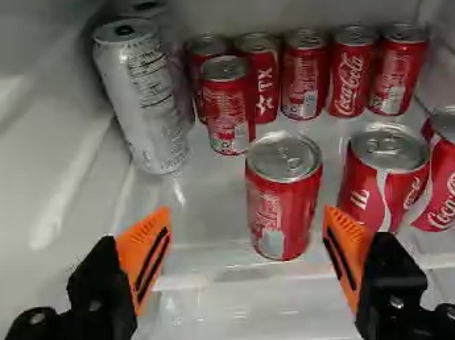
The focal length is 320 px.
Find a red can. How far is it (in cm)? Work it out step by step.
Position in the image: (284, 198)
Edges: (247, 197), (318, 197)
Apparent span = 318 - 247 = 71 px
True span ≈ 5.2 cm
Distance from the camera = focal length · true span / apparent span = 320 · 5.2 / 71 = 23.4 cm
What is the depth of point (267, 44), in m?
0.37
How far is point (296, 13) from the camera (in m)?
0.39
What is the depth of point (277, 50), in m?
0.37
